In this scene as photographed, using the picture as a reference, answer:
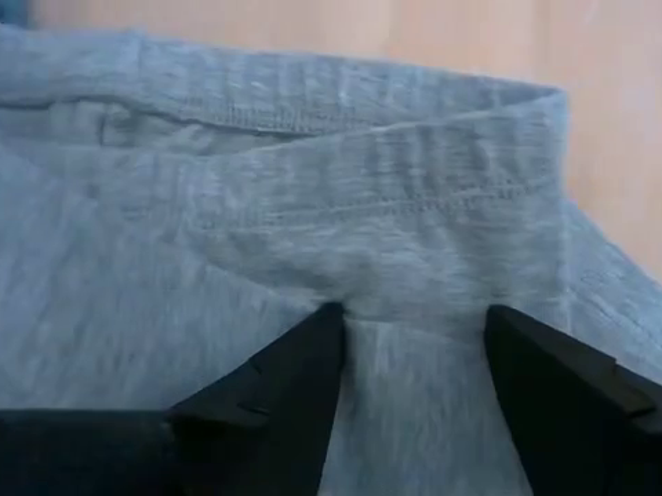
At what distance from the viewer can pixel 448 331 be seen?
10.6 cm

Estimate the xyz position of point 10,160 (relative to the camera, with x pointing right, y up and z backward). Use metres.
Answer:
(-0.080, 0.022, -0.117)

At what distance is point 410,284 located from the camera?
0.344 feet

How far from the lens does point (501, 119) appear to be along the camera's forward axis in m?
0.106

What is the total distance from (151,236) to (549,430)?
0.317ft

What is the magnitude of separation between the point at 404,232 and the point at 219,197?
0.046 meters

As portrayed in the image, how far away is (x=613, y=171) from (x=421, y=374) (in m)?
0.074

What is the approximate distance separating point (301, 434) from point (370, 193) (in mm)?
59

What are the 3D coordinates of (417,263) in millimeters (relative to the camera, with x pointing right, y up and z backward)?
(21, -4, -106)

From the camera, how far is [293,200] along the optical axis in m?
0.110

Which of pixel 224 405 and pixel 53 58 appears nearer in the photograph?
pixel 224 405

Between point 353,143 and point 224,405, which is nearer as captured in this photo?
point 224,405

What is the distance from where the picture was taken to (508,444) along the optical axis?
10.0 centimetres

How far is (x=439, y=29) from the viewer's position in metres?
0.122

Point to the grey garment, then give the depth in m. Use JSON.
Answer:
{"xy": [413, 296], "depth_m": 0.106}

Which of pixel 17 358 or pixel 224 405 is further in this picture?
pixel 17 358

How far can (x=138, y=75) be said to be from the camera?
115 mm

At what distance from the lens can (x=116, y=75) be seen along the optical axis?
11.5 cm
